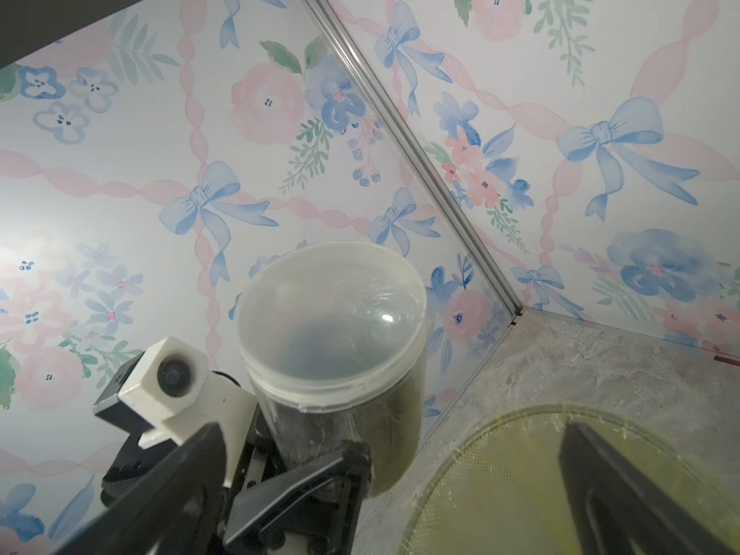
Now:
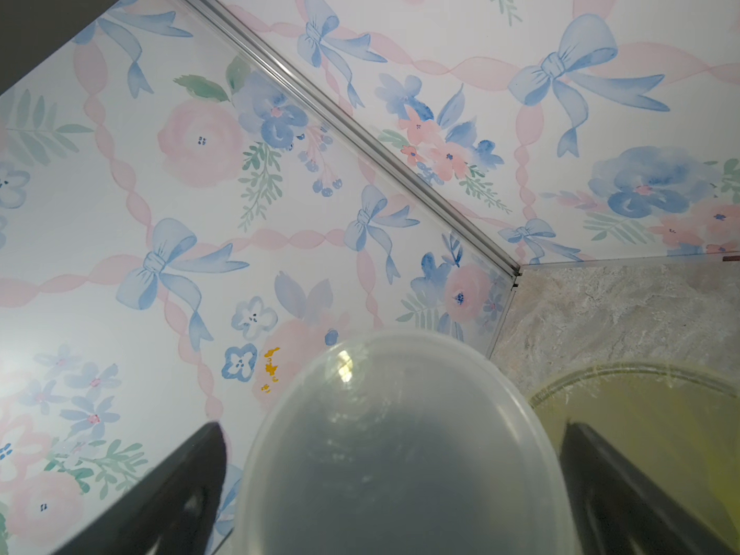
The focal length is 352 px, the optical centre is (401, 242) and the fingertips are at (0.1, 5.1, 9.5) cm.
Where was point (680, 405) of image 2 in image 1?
[630, 452]
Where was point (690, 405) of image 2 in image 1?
[638, 456]
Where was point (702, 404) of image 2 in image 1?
[649, 459]
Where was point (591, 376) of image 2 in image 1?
[559, 412]
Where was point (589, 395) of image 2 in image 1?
[553, 427]
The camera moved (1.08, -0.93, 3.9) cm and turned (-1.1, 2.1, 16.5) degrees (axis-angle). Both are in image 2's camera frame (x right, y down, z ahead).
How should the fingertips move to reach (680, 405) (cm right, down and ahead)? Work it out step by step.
Match in image 1: (630, 452)
Lens distortion: small, but non-square pixels can throw off triangulation
Estimated depth ≈ 24.1 cm
Right of the camera ≈ 19.2 cm
Down from the camera ≈ 10.4 cm
Offset = (right, down, depth) - fingertips = (19.2, 10.4, 24.1) - (0.1, 5.1, 9.5) = (19.1, 5.3, 14.6) cm
Is that point where the fingertips would close? no
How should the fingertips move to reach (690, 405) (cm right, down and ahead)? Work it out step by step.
Match in image 1: (638, 456)
Lens distortion: small, but non-square pixels can throw off triangulation
Estimated depth ≈ 23.6 cm
Right of the camera ≈ 19.5 cm
Down from the camera ≈ 10.2 cm
Offset = (right, down, depth) - fingertips = (19.5, 10.2, 23.6) - (0.1, 5.1, 9.5) = (19.4, 5.1, 14.1) cm
Is that point where the fingertips would close? no
